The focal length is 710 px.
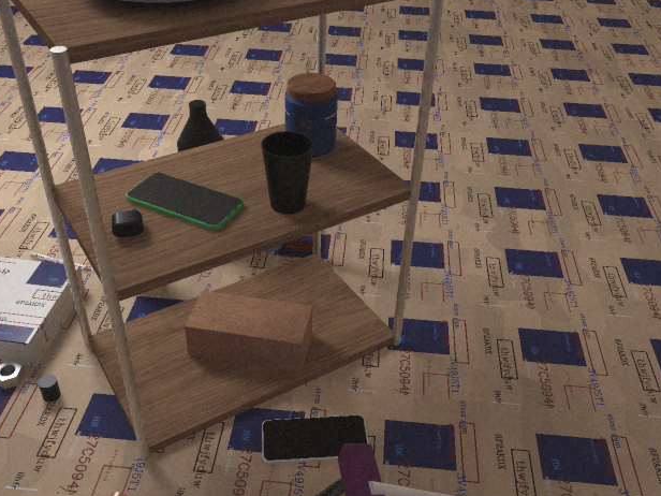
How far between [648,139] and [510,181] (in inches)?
18.46

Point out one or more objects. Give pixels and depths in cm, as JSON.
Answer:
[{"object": "cylinder", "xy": [49, 388], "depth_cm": 112.0}, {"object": "box", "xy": [249, 331], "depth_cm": 115.6}, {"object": "nut", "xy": [6, 370], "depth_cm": 117.5}, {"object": "charger", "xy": [127, 223], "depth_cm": 93.8}]

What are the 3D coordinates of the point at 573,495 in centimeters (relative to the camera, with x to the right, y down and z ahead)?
(35.2, 35.8, 103.4)

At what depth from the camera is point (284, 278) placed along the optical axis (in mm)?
1367

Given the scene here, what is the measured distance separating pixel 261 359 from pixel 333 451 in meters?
0.20

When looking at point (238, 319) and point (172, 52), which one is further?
point (172, 52)

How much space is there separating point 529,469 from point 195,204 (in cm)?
62.8

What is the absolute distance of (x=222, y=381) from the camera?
1.16 metres

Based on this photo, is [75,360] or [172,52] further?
[172,52]

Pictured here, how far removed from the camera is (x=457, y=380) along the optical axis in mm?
1200

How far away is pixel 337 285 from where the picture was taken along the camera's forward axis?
1.36 meters

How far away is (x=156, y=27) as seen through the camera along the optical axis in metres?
0.72

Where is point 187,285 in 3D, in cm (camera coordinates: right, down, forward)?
(-27.5, 7.1, 136.9)

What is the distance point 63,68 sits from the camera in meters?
0.68

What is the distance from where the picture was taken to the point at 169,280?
2.961 ft

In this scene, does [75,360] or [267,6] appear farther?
[75,360]

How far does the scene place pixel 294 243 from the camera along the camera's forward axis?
145.0 centimetres

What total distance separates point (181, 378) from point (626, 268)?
90.5cm
